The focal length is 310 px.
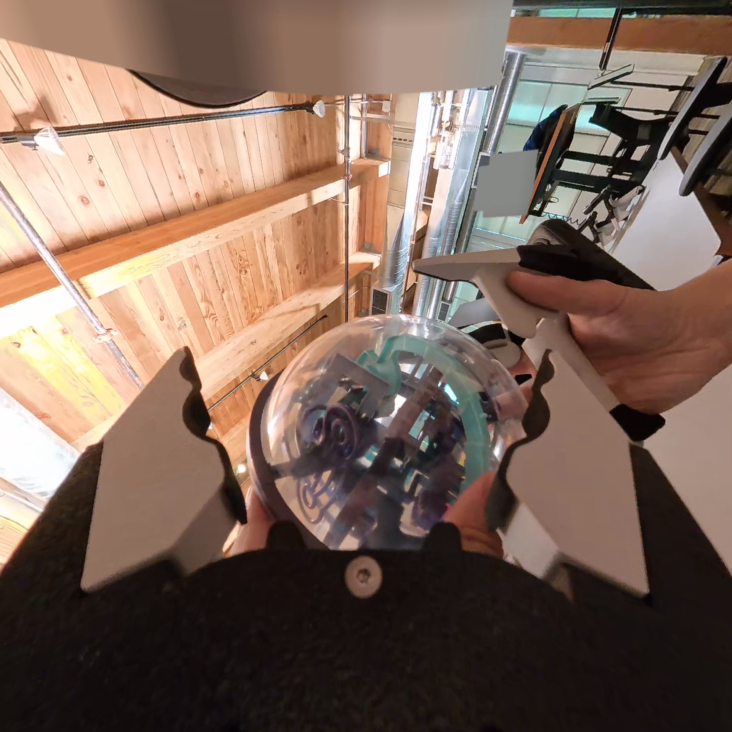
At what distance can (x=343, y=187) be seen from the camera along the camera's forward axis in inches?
130.83

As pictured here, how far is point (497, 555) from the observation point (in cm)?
9.7

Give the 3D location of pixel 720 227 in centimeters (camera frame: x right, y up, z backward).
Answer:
(66.3, 25.9, -57.5)

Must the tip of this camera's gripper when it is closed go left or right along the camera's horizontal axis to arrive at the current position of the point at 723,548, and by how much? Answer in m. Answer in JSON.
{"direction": "right", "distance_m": 0.330}

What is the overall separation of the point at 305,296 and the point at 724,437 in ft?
12.70

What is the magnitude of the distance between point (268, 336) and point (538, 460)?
3461 millimetres

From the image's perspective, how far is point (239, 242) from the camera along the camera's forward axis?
291.9cm

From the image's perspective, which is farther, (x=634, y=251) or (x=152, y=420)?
(x=634, y=251)

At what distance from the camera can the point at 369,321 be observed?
0.603ft

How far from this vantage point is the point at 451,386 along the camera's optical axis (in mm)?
156

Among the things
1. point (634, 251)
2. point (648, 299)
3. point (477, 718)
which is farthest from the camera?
point (634, 251)

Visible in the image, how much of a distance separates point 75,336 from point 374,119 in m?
3.50

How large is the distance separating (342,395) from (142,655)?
11.9cm

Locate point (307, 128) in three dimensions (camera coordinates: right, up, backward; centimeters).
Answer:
(-58.6, 236.5, -305.5)

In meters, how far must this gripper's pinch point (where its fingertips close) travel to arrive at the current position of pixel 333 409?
0.04

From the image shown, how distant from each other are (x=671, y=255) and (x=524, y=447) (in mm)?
935

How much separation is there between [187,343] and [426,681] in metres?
3.31

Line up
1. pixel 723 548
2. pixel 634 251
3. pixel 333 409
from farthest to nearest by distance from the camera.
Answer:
1. pixel 634 251
2. pixel 723 548
3. pixel 333 409

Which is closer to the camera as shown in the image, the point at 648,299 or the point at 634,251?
the point at 648,299

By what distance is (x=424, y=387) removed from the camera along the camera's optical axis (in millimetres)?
156

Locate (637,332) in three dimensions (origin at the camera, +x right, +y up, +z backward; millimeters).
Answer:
(163, 20, -184)

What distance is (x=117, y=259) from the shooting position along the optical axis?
186.0 cm

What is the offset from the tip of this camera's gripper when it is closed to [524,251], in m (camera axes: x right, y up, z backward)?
(0.095, 0.054, -0.032)

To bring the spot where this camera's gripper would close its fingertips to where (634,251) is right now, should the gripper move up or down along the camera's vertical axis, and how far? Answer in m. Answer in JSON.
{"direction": "up", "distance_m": 0.355}

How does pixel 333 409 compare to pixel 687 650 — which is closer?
pixel 687 650

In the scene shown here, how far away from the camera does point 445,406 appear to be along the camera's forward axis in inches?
5.94

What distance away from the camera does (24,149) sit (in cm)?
158.7
